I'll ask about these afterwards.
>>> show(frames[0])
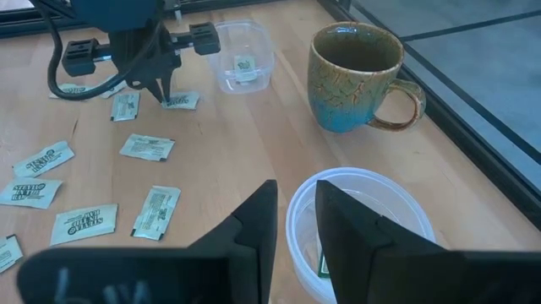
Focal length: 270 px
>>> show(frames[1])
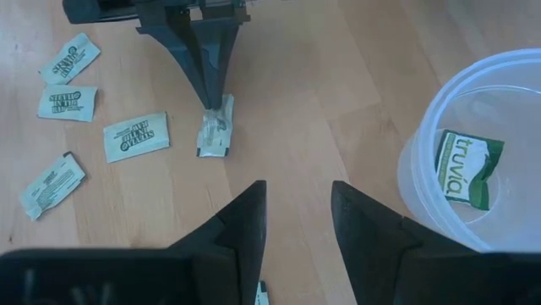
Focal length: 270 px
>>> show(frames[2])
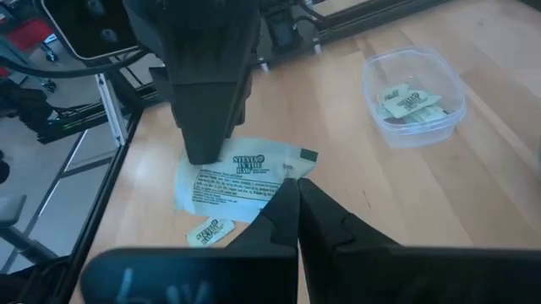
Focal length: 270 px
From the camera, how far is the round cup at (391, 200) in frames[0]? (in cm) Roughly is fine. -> 23
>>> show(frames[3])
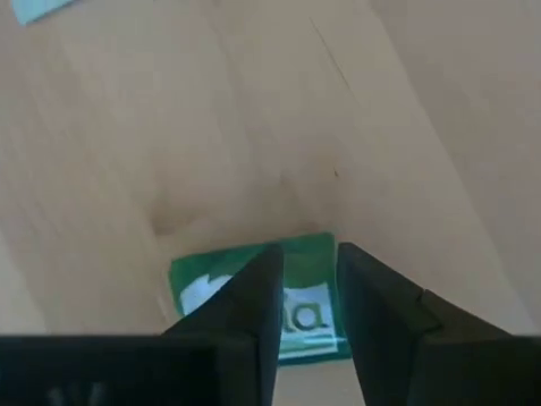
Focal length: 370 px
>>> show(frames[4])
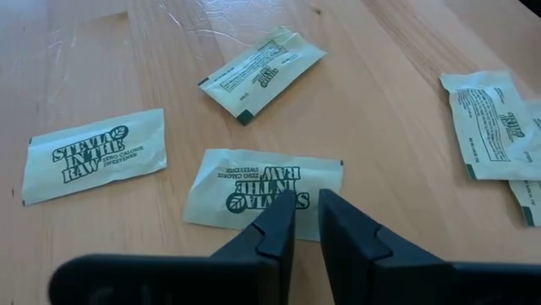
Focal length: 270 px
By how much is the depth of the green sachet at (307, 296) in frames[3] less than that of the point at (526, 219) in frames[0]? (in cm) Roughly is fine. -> 18
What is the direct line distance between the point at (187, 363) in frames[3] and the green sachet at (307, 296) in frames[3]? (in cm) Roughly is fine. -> 8
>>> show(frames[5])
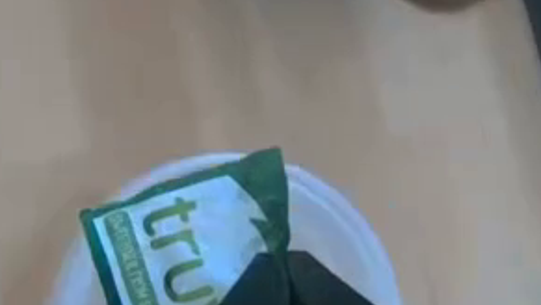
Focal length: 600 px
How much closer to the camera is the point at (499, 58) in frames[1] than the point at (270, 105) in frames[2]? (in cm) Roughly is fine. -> 34
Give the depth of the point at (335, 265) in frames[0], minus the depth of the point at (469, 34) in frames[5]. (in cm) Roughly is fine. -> -24
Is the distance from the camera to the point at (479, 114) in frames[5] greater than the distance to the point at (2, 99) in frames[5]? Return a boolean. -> True
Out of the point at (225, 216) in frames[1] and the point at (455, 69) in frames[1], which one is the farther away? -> point at (455, 69) in frames[1]
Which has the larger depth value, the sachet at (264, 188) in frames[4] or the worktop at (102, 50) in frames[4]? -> worktop
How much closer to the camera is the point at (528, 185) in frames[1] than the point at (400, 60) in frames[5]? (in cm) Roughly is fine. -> 12
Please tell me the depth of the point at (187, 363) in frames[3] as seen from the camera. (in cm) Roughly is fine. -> 3
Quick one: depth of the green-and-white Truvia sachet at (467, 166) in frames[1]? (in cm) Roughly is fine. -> 20
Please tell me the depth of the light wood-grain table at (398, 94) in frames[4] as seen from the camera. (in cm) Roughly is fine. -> 14
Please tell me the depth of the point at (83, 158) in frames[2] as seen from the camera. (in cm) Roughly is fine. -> 228
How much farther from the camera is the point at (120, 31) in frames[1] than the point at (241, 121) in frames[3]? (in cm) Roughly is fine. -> 16
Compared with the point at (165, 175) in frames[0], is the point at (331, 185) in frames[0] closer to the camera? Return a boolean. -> True
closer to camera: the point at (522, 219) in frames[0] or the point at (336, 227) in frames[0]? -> point at (336, 227) in frames[0]
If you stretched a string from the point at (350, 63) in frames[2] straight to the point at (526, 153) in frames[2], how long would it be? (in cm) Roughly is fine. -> 28
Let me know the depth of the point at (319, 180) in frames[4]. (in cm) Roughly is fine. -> 12
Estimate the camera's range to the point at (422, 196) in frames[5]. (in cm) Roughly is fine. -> 30
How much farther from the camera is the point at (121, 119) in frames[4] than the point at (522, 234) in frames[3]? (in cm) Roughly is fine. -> 2
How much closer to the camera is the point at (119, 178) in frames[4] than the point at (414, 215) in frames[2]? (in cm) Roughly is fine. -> 16
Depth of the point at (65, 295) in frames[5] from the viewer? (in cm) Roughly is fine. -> 16
